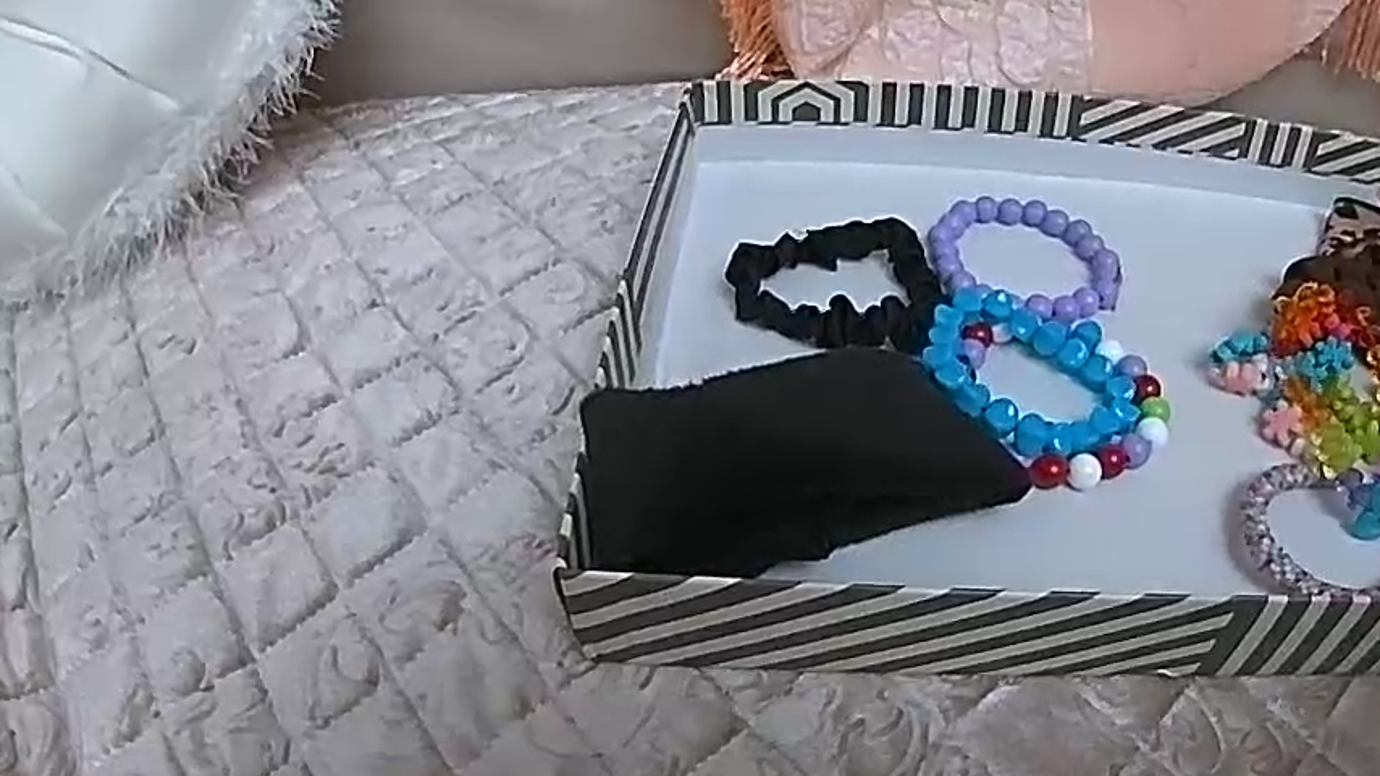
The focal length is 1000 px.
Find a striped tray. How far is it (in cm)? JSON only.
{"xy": [718, 621], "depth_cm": 21.2}
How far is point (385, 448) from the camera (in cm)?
27.9
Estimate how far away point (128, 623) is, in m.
0.233
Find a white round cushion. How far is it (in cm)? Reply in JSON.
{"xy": [54, 110], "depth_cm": 27.8}
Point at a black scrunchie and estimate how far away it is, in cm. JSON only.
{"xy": [897, 322], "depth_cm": 29.1}
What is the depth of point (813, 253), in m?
0.320
